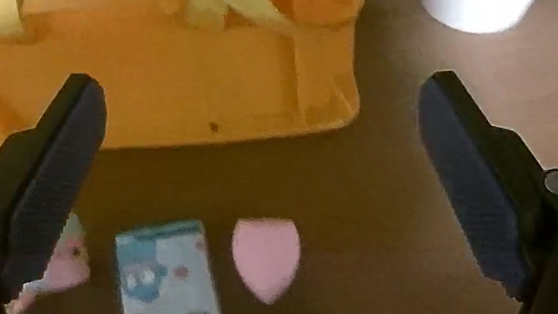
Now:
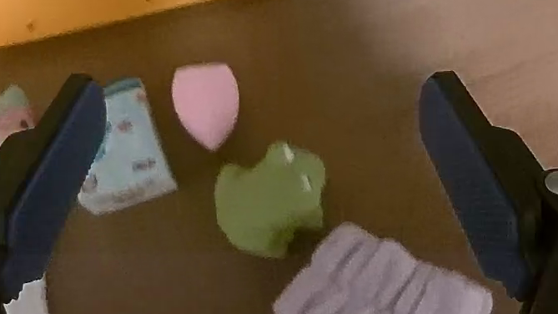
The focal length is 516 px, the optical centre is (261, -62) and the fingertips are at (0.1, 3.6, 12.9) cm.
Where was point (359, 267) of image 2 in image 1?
out of view
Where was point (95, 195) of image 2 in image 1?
out of view
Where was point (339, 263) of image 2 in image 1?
out of view
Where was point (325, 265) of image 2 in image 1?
out of view
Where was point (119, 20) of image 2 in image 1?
[180, 144]
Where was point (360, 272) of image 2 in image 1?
out of view
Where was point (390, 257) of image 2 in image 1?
out of view
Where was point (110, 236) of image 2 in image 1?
out of view
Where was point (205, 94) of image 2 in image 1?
[266, 251]
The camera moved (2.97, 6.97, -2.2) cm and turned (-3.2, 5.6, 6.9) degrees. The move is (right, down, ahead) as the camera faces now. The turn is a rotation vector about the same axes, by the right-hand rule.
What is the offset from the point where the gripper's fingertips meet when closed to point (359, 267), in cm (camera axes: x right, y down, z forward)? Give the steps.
Match in image 1: out of view, so can't triangulate
Depth by eye ≈ 17.6 cm
Right of the camera ≈ 4.0 cm
Down from the camera ≈ 13.4 cm
Offset = (right, down, depth) - fingertips = (4.0, 13.4, 17.6) - (0.1, 3.6, 12.9) = (3.9, 9.8, 4.7) cm
If I closed now, would that point be between the fingertips? no
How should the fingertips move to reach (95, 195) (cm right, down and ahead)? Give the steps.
Match in image 1: out of view, so can't triangulate
Depth by eye ≈ 23.1 cm
Right of the camera ≈ -8.5 cm
Down from the camera ≈ 13.2 cm
Offset = (right, down, depth) - fingertips = (-8.5, 13.2, 23.1) - (0.1, 3.6, 12.9) = (-8.6, 9.6, 10.2) cm
If I closed now, would that point be between the fingertips? no
